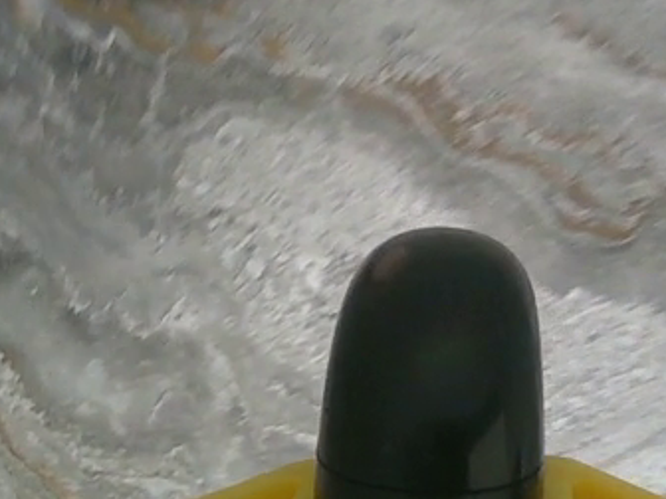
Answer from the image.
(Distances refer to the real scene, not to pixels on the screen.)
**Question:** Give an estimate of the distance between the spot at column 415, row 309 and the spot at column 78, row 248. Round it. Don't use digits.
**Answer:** Ten centimetres.

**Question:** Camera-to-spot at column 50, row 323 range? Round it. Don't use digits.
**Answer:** Fifteen centimetres.

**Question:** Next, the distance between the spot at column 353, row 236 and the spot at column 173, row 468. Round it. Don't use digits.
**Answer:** Six centimetres.

